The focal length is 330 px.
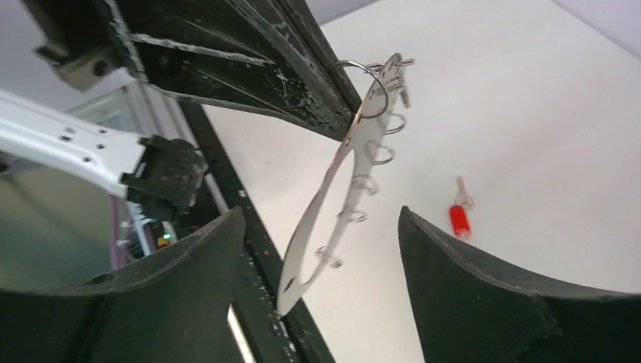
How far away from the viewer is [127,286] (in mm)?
69

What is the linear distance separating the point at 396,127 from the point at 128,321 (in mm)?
509

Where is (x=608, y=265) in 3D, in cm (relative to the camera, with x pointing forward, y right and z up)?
(41.9, 37.1, -10.8)

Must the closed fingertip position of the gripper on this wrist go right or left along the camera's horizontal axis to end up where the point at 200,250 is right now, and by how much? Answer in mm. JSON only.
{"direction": "left", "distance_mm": 35}

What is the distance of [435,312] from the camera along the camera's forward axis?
4.05 inches

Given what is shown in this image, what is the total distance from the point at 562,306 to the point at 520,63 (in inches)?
25.99

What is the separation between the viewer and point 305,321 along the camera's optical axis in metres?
0.413

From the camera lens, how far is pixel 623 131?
505mm

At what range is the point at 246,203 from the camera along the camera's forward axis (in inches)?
19.51

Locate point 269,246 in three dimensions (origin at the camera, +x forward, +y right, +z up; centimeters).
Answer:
(46.4, -7.6, -9.3)

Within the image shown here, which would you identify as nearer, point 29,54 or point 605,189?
point 605,189

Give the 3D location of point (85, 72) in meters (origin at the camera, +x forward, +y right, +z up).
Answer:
(0.113, -0.083, 0.038)

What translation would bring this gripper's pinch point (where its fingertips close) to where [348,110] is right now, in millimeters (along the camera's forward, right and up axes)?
(-32, 11, 42)

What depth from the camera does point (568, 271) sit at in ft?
1.371

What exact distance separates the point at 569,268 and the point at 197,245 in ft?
1.606

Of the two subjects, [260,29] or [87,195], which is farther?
[87,195]

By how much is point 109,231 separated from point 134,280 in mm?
489

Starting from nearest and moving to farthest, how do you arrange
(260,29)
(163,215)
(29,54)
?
1. (260,29)
2. (163,215)
3. (29,54)

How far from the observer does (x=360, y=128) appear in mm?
122

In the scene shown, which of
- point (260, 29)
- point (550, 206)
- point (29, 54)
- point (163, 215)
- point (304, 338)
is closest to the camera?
point (260, 29)

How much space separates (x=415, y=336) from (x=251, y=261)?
0.233m

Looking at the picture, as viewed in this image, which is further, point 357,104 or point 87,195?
point 87,195

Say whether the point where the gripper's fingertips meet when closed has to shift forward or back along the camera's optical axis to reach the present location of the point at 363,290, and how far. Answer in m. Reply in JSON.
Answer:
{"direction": "forward", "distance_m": 0.274}

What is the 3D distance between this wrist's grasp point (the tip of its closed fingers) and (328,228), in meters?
0.318

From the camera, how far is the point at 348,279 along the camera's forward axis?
431 millimetres

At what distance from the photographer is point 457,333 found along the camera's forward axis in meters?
0.086

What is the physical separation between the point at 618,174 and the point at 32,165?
3.029ft
